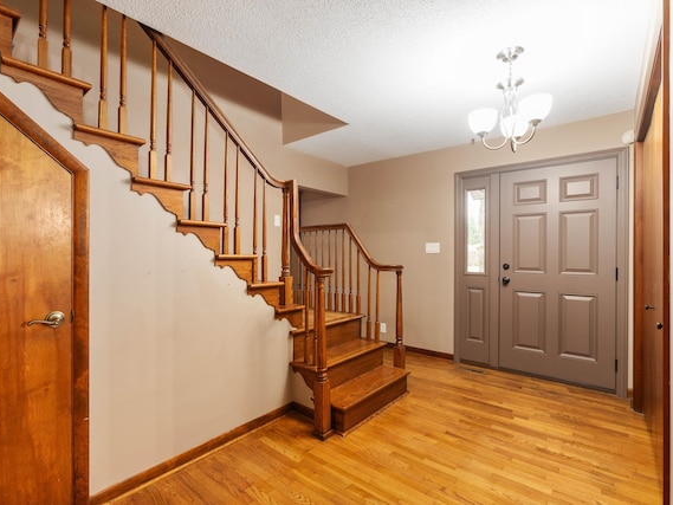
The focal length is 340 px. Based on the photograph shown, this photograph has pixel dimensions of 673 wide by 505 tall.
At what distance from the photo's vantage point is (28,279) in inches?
56.0

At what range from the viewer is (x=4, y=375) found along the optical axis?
4.49ft

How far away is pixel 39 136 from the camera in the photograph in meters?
1.43

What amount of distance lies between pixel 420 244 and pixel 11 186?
356 centimetres

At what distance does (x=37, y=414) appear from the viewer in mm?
1456

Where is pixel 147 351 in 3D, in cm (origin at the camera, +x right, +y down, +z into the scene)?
(-102, 53, 180)

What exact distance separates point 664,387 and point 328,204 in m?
3.95

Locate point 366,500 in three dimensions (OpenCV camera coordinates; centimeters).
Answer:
(14, 122, 170)

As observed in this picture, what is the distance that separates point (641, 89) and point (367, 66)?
5.65 ft

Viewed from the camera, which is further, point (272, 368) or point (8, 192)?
point (272, 368)

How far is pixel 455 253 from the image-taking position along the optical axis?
149 inches

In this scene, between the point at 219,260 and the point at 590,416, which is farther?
the point at 590,416

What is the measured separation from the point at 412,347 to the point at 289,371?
203 cm

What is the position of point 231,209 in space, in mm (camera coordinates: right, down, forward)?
(-1045, -421, 3348)

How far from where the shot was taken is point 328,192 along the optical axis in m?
4.39

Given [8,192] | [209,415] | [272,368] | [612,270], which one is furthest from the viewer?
[612,270]

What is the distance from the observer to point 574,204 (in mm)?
3195

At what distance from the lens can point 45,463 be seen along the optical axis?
148 cm

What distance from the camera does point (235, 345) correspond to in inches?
87.8

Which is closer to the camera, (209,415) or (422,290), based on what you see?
(209,415)

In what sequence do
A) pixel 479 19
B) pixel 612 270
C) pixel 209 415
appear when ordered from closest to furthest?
pixel 479 19
pixel 209 415
pixel 612 270

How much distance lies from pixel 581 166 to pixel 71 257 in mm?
3872

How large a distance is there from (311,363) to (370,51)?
210cm
